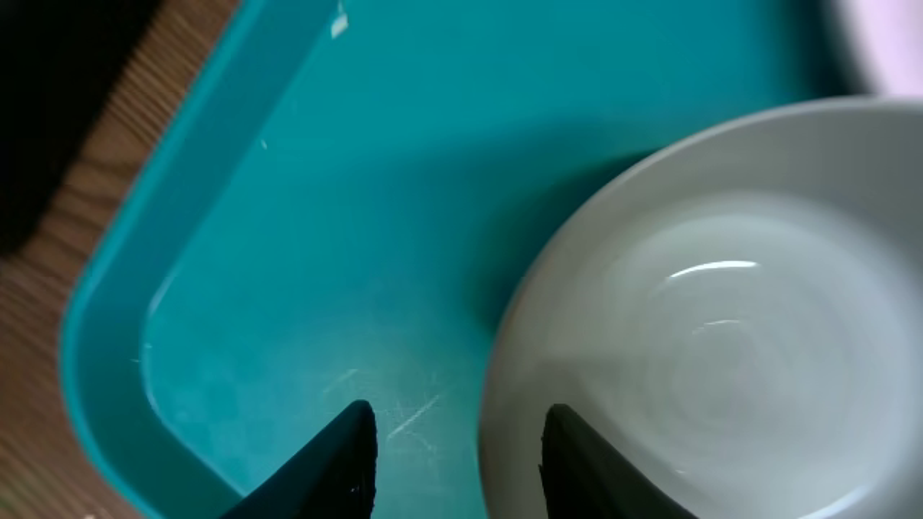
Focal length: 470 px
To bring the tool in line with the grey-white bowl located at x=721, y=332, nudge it right.
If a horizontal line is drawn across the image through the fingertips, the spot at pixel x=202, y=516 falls below it.
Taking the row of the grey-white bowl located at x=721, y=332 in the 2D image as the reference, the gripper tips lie below it.
